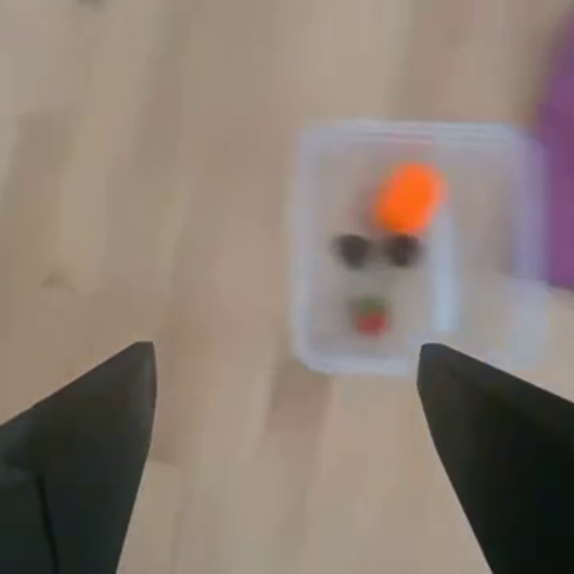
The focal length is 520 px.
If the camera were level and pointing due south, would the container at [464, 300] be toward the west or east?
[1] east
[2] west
2

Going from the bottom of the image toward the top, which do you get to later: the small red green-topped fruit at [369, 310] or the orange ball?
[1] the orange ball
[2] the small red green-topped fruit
1

